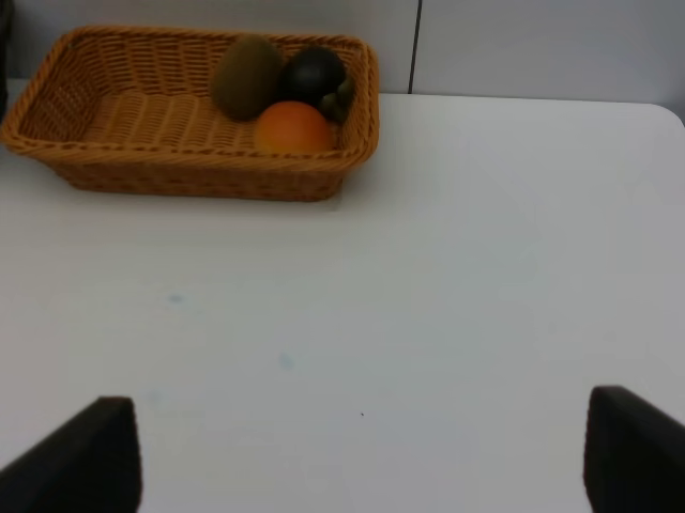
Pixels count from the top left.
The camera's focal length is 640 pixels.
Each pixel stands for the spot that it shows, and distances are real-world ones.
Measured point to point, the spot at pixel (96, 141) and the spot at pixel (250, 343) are 12.4 inches apart.
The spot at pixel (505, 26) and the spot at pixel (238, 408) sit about 19.0 inches from each other.
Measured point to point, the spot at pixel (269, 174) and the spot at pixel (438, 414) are 10.0 inches apart.
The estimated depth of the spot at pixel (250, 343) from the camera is 19.5 inches.
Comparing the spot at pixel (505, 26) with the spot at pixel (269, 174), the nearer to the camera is the spot at pixel (269, 174).
